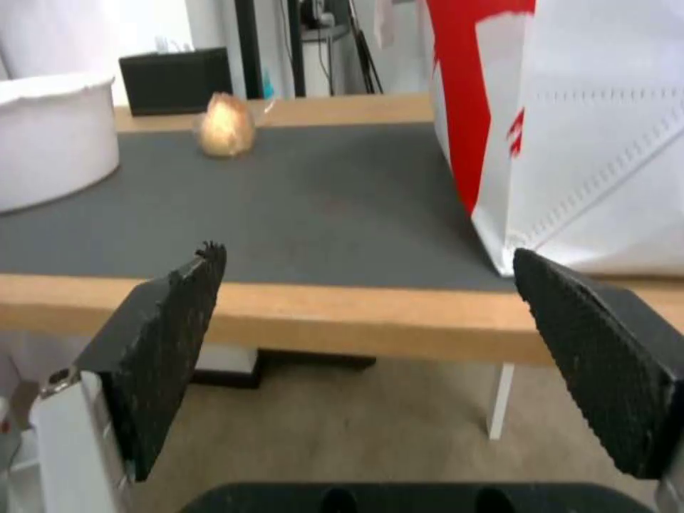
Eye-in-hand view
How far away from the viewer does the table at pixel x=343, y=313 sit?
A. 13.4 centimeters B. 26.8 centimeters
B.
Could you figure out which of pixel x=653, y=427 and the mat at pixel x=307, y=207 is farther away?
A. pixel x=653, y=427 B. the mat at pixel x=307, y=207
B.
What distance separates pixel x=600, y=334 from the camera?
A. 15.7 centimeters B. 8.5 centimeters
B.
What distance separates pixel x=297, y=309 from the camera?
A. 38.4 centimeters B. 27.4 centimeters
B.
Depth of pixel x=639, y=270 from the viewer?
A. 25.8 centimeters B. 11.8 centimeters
A.
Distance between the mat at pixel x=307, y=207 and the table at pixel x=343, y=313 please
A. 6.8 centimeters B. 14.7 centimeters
B.
